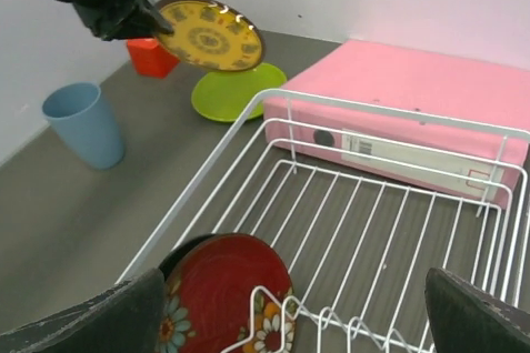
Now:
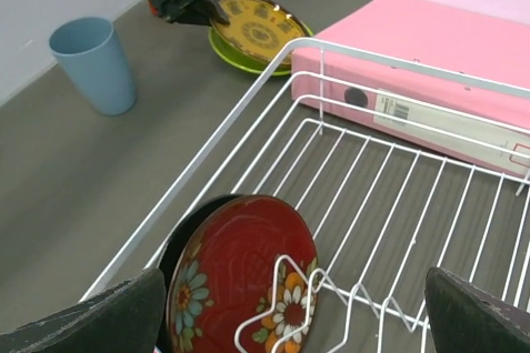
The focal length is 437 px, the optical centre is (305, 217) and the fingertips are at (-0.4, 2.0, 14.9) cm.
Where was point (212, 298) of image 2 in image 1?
[194, 329]
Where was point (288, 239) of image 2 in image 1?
[264, 272]
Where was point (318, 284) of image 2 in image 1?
[295, 312]
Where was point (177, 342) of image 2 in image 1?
out of view
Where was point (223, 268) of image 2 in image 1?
[203, 301]
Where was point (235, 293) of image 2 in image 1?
[215, 324]
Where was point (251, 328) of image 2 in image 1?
out of view
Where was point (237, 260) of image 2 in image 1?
[216, 294]
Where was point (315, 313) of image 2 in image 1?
[294, 339]
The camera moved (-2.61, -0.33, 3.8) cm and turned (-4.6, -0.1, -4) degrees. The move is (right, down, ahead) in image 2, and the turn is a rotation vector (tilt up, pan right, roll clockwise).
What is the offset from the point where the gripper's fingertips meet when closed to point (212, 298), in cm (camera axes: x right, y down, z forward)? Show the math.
Match in image 1: (194, 329)
Lens distortion: small
Corrected for the turn = (194, 329) rotated by (4.6, 0.1, 4) degrees = (190, 284)
Shift in x = 190 - 212 = -22 px
Pixels from centre = 190 - 305 = -115 px
Depth = (focal length · move right - pixels from centre · move ahead) / shift = (437 · (-2.61) - (-115) · 3.8) / (-22) = (-1140.57 - (-437)) / (-22) = -703.57 / (-22) = 32.0 cm
Right of the camera = (x - centre x) · depth / focal length = (212 - 305) · 32.0 / 437 = -6.8 cm
Down from the camera = (y - centre y) · depth / focal length = (298 - 217) · 32.0 / 437 = 5.9 cm
From the fingertips = (right, down, depth) - fingertips = (-6.8, 5.9, 32.0) - (-0.4, 2.0, 14.9) = (-6.4, 3.9, 17.1) cm
Would closing now pinch that exact spot? no
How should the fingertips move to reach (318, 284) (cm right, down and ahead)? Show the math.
Match in image 1: (295, 312)
Lens distortion: small
Corrected for the turn = (295, 312) rotated by (4.6, 0.1, 4) degrees = (291, 275)
Shift in x = 291 - 318 = -27 px
Pixels from centre = 291 - 305 = -14 px
Depth = (focal length · move right - pixels from centre · move ahead) / shift = (437 · (-2.61) - (-14) · 3.8) / (-27) = (-1140.57 - (-53.2)) / (-27) = -1087.37 / (-27) = 40.3 cm
Right of the camera = (x - centre x) · depth / focal length = (318 - 305) · 40.3 / 437 = 1.2 cm
Down from the camera = (y - centre y) · depth / focal length = (284 - 217) · 40.3 / 437 = 6.2 cm
From the fingertips = (right, down, depth) - fingertips = (1.2, 6.2, 40.3) - (-0.4, 2.0, 14.9) = (1.6, 4.2, 25.4) cm
Would closing now pinch that exact spot? no
